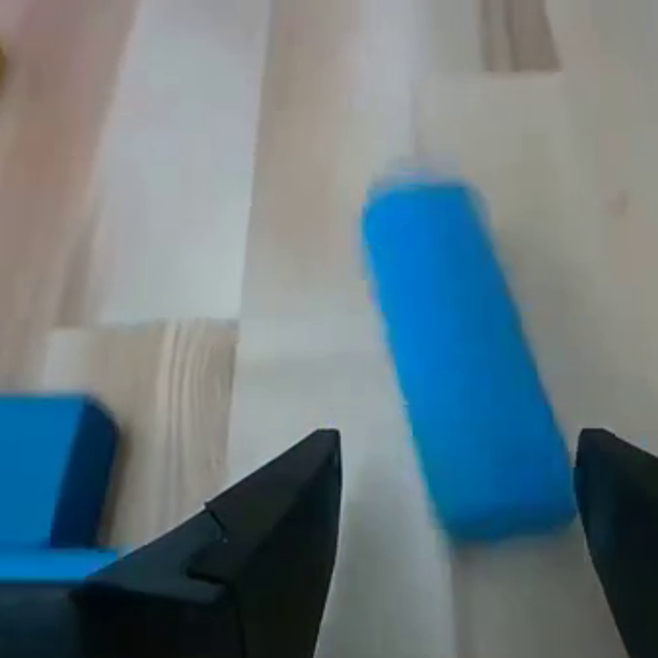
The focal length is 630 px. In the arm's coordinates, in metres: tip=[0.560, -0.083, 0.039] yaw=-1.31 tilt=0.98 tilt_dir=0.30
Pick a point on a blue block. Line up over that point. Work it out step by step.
Blue block: pixel (464, 413)
Where the gripper would land: (461, 470)
Error right in the picture ≈ 0.002 m
Error up in the picture ≈ 0.011 m
Picture right, in the arm's axes = (cos(yaw), sin(yaw)) = (cos(-1.31), sin(-1.31)) = (0.258, -0.966)
Picture up, in the arm's axes = (-sin(yaw), cos(yaw)) = (0.966, 0.258)
Move = error right × picture right + error up × picture up = 0.002 × (0.258, -0.966) + 0.011 × (0.966, 0.258) = (0.011, 0.001) m
Target = tip + move = (0.560, -0.083) + (0.011, 0.001) = (0.571, -0.082) m
Distance to move = √(0.011² + 0.001²) = 0.011 m
Lined up before moving (within 0.02 m)? 0.011 < 0.02, so yes
